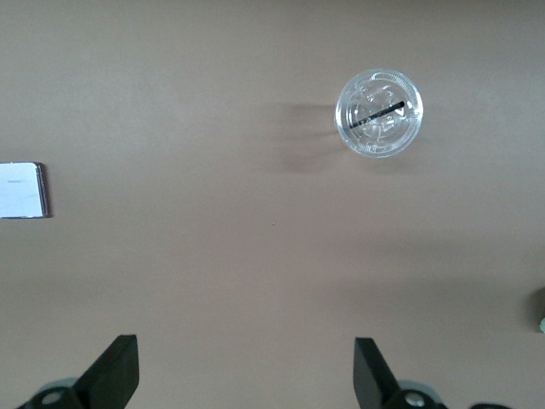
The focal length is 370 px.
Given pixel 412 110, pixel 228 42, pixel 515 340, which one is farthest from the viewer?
pixel 515 340

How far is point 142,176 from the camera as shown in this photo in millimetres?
575

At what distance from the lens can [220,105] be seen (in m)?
0.56

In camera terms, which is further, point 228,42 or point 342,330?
point 342,330

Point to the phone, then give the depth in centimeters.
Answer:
(20, 189), 56.5 centimeters

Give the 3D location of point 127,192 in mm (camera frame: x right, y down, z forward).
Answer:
(-227, -18, 578)

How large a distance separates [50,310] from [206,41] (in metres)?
0.50

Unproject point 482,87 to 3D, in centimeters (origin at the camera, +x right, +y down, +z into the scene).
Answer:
(31.1, -17.4, 54.3)

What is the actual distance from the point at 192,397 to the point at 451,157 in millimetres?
578

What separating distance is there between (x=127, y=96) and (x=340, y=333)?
503 millimetres

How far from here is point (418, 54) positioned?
53.9cm

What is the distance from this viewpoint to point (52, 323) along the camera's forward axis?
61.1 centimetres

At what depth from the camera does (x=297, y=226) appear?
578mm

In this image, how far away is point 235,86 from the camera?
553 mm

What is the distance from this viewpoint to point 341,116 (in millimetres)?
423

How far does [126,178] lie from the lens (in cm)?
57.6

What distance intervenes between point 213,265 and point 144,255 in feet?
0.37

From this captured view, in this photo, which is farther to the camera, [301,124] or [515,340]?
[515,340]
